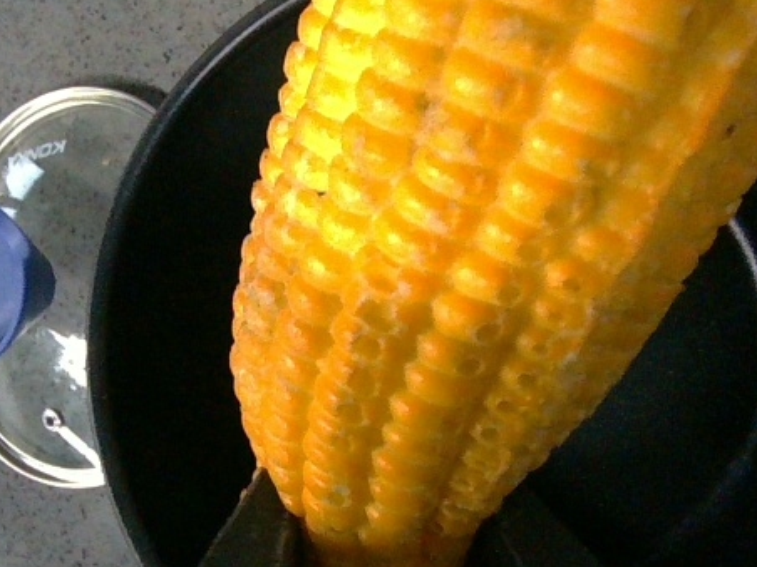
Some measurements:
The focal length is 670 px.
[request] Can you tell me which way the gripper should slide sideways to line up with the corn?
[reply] Right
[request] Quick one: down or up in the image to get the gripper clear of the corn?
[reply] Down
